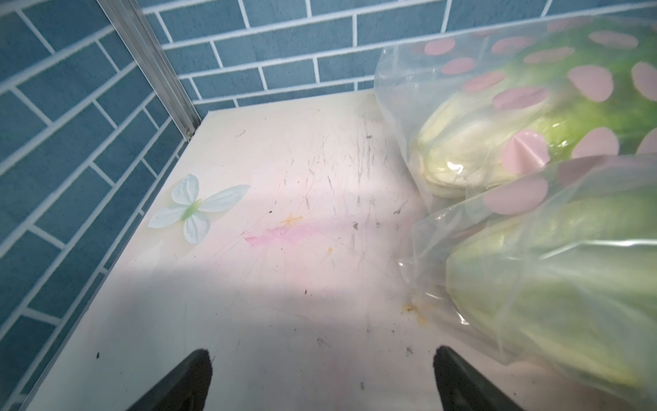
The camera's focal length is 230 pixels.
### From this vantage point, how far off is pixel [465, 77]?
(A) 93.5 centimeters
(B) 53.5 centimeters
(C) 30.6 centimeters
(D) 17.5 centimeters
D

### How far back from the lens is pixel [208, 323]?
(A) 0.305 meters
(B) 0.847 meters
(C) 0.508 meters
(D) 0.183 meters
D

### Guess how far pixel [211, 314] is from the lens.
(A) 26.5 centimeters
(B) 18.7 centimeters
B

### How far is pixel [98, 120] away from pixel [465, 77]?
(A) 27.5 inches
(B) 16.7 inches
B

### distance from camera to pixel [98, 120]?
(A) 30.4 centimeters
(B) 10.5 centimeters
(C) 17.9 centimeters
A

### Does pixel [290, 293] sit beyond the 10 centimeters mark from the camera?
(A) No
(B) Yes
B

